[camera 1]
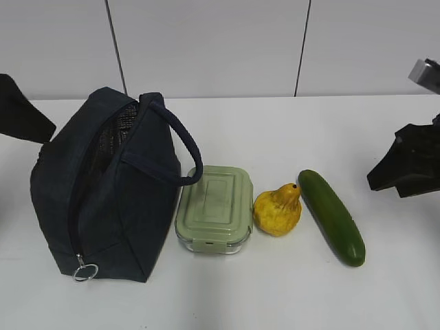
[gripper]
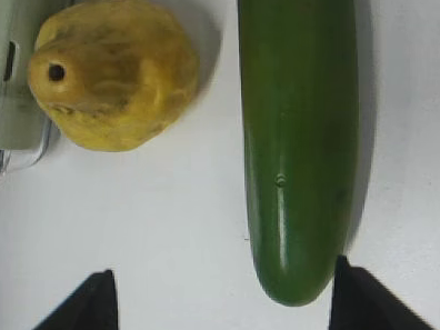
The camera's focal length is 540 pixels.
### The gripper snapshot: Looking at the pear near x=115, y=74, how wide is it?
approximately 0.071 m

